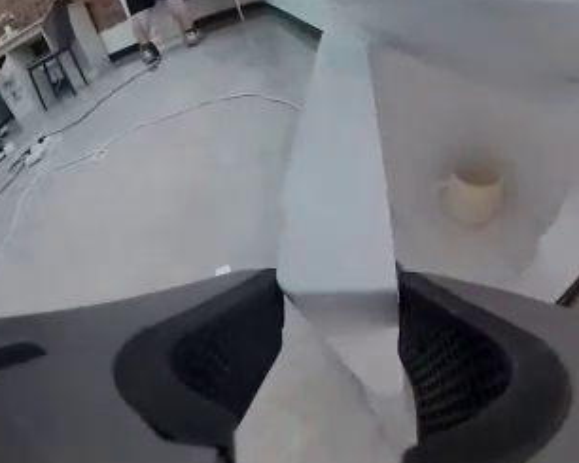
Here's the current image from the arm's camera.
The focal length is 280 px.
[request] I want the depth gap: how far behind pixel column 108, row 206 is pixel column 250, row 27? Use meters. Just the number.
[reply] 1.04
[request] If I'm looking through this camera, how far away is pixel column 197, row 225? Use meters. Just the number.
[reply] 0.74
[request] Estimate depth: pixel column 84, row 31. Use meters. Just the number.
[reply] 2.15
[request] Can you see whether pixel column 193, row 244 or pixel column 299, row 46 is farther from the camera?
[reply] pixel column 299, row 46
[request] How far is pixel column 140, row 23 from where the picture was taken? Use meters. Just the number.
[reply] 1.82
